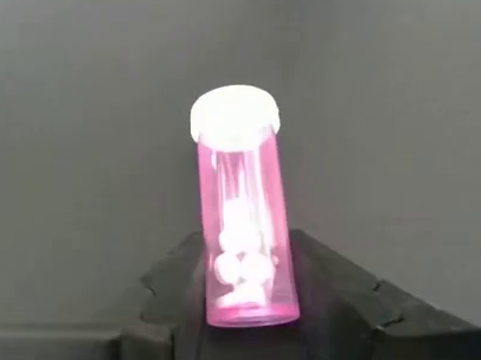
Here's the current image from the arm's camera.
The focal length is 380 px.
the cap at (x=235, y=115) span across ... 1 inch
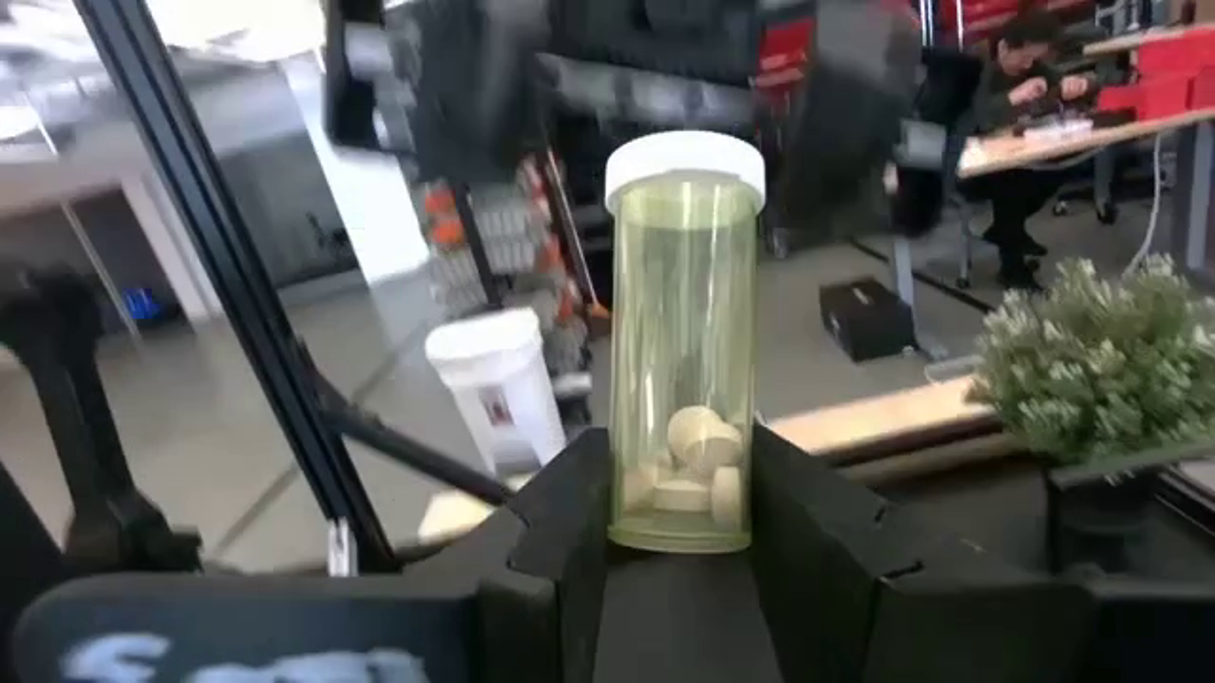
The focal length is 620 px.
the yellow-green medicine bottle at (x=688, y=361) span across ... 1 inch
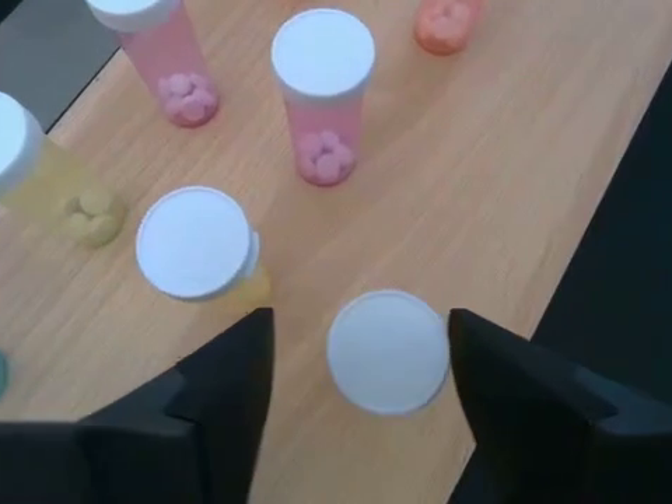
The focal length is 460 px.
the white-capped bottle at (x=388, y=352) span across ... 1 inch
